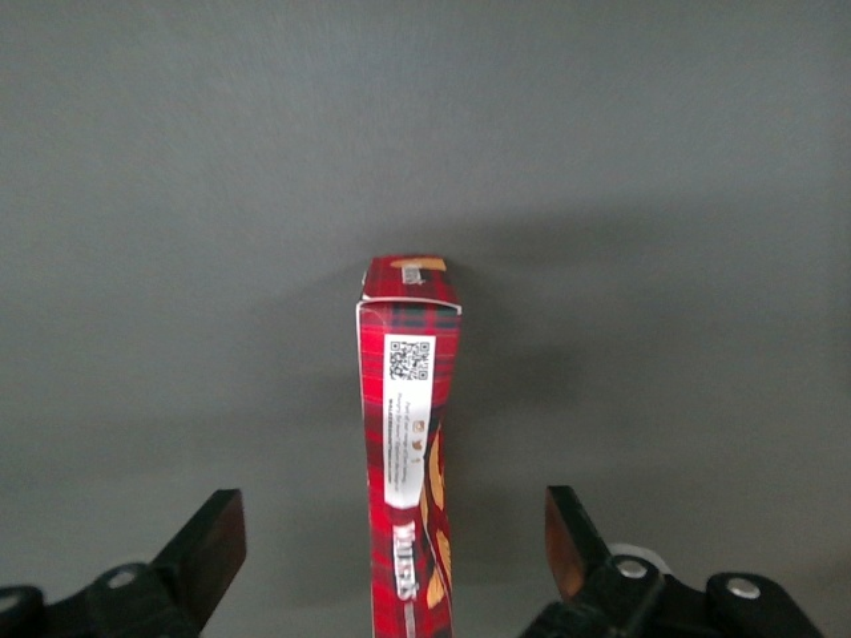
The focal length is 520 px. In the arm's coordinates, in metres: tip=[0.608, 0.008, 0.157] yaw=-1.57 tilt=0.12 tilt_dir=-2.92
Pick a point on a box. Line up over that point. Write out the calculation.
Box: pixel (410, 440)
Going straight down, the gripper lands at: (395, 424)
Gap right in the picture ≈ 0.006 m
Gap up in the picture ≈ -0.007 m
Picture right, in the arm's axes = (cos(yaw), sin(yaw)) = (cos(-1.57), sin(-1.57)) = (0.001, -1.000)
Picture up, in the arm's axes = (-sin(yaw), cos(yaw)) = (1.000, 0.001)
Move = gap right × picture right + gap up × picture up = 0.006 × (0.001, -1.000) + (-0.007) × (1.000, 0.001) = (-0.007, -0.006) m
New position = tip + move = (0.608, 0.008) + (-0.007, -0.006) = (0.601, 0.002) m
Distance to move = √((-0.007)² + (-0.006)²) = 0.009 m
Lined up already (within 0.02 m)? 0.009 < 0.02, so yes
